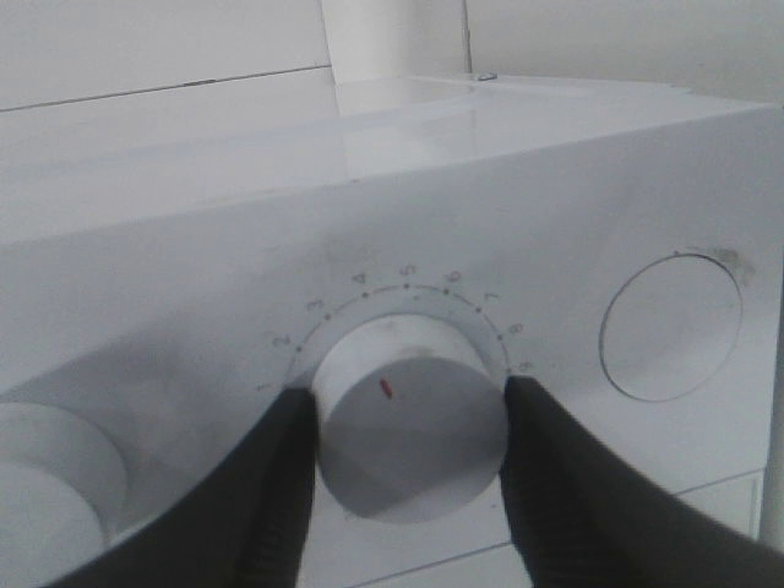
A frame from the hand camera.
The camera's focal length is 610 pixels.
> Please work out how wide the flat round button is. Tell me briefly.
Something like 3.6 centimeters.
